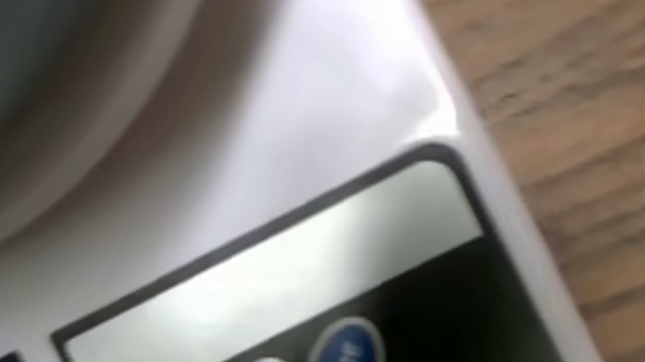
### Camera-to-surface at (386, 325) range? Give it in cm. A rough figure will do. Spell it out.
eleven centimetres

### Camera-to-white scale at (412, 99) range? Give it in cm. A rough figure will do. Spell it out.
eleven centimetres

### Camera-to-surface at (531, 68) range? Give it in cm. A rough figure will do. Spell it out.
thirteen centimetres

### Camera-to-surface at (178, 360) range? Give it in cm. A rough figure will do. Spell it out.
eleven centimetres

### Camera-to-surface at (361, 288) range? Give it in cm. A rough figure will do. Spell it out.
eleven centimetres

